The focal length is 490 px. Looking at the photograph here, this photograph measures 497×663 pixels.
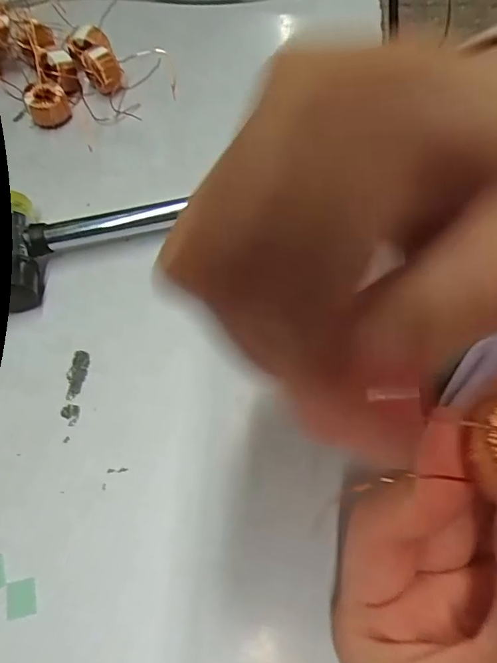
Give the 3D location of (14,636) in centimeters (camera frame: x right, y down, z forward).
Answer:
(-8.1, 10.6, 17.1)

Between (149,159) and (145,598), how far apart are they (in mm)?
222

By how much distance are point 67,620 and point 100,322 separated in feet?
0.392

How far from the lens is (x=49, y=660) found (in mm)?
166

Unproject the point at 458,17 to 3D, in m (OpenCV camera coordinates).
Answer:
(0.603, -0.901, 1.406)

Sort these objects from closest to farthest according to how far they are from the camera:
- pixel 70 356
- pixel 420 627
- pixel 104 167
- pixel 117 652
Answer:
1. pixel 420 627
2. pixel 117 652
3. pixel 70 356
4. pixel 104 167

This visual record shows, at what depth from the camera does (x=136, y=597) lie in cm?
17.4

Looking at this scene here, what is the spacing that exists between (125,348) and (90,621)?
0.106 m

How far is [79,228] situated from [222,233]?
172 millimetres

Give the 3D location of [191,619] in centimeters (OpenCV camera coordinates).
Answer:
(-2.0, 10.0, 17.0)

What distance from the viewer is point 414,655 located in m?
0.127

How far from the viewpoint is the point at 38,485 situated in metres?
0.195

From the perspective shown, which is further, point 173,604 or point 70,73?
point 70,73

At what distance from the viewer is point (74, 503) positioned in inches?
7.53

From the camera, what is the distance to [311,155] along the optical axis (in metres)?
0.082

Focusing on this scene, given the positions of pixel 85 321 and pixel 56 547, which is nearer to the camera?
pixel 56 547

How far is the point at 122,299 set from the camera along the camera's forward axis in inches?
9.06

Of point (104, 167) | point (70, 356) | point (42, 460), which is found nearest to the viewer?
point (42, 460)

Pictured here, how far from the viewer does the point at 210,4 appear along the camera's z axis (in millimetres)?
344

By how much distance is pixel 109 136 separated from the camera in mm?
285

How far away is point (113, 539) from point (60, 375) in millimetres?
75

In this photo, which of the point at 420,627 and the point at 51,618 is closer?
the point at 420,627

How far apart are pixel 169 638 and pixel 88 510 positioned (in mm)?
55
